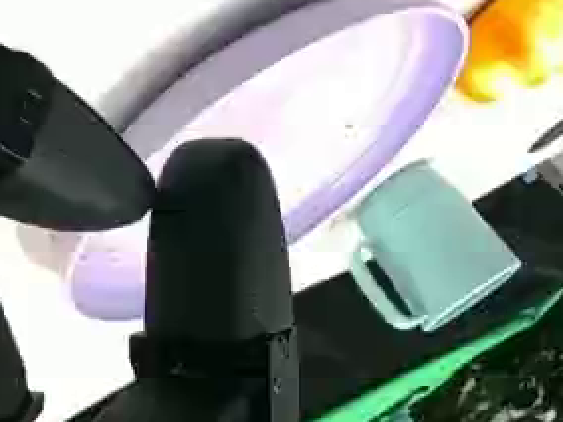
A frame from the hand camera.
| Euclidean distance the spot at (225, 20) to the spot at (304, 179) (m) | 0.16 |
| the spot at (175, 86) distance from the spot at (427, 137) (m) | 0.28 |
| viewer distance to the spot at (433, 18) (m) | 0.31 |
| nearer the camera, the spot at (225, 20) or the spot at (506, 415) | spot at (225, 20) |
